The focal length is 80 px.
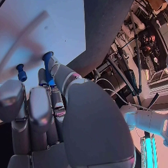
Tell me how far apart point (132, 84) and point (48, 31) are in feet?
2.303

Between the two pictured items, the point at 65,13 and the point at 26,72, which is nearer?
the point at 65,13

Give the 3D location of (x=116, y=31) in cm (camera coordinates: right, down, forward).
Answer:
(12.1, -15.6, 26.2)

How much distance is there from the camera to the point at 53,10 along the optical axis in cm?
7.6

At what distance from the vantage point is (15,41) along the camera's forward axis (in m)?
0.065

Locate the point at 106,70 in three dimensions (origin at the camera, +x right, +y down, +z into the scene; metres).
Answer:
(0.425, -0.210, 1.458)

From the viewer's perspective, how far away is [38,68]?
0.454 ft

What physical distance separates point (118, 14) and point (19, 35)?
221 mm

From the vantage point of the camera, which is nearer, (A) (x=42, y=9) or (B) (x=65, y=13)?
(A) (x=42, y=9)

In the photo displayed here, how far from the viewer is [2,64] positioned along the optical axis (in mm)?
68

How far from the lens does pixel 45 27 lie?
8.3cm

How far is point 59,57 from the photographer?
0.169 meters

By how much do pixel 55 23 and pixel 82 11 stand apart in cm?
4.5

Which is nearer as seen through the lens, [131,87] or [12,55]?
[12,55]

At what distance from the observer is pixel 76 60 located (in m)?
0.260

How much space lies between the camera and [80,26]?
0.133 meters

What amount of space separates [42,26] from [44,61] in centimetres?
6.5
